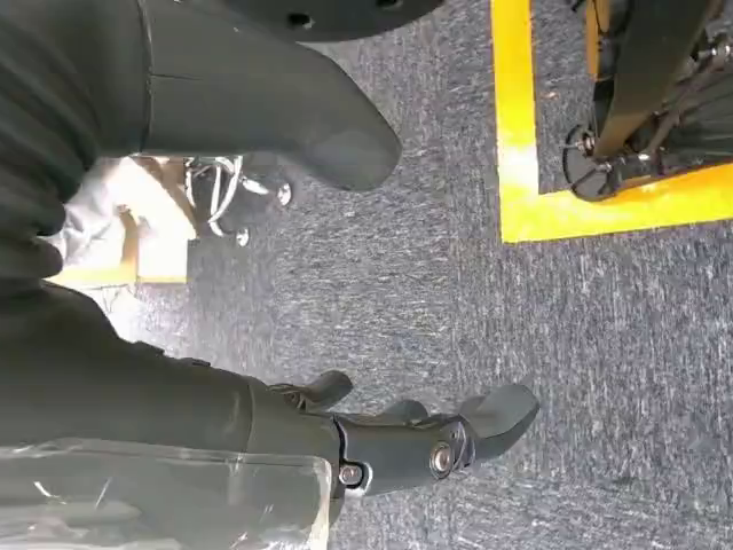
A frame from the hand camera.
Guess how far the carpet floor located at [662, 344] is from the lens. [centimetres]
52.9 centimetres.
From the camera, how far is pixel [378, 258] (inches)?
35.0 inches.
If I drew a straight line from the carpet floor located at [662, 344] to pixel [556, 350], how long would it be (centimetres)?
13.1 centimetres.
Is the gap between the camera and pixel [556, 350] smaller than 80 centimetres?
Yes.
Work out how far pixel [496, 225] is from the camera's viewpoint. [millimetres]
699 millimetres.
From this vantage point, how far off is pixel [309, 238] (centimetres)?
104.3 centimetres.
